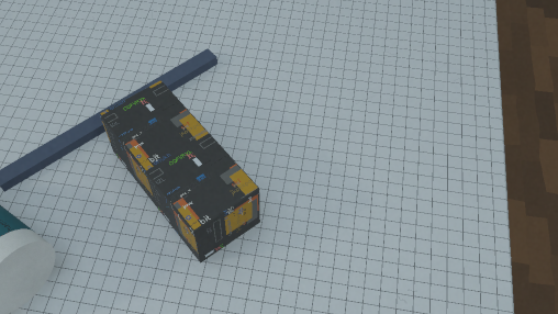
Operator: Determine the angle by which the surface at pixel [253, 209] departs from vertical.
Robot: 0 deg.
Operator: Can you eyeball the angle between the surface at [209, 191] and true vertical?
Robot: 90 deg.
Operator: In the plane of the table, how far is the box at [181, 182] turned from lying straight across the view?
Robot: 51 deg.
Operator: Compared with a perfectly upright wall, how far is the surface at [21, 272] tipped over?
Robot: 0 deg.
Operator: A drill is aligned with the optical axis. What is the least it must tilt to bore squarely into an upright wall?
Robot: 55 deg.
